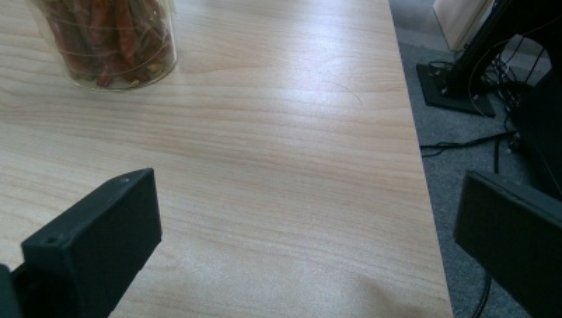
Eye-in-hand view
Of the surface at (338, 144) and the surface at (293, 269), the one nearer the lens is the surface at (293, 269).
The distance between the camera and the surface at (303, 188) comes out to 5.4 inches.
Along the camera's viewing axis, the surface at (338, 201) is 5.3 inches out.
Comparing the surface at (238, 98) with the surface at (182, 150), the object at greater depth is the surface at (238, 98).
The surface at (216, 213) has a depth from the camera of 4.9 inches.
